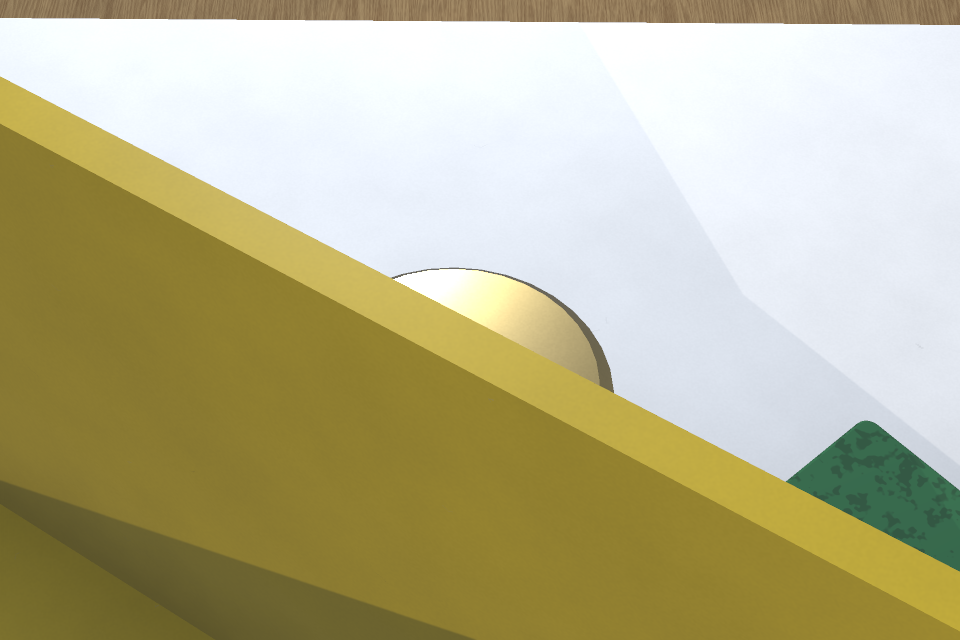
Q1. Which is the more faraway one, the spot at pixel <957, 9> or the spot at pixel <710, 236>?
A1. That would be the spot at pixel <957, 9>.

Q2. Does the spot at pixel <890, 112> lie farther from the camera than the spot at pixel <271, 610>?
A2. yes

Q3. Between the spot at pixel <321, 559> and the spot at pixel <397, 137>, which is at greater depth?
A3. The spot at pixel <397, 137> is more distant.

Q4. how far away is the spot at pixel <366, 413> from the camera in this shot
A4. Maybe 12.0 inches.

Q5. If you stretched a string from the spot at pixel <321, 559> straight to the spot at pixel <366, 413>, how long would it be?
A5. ~2.6 inches

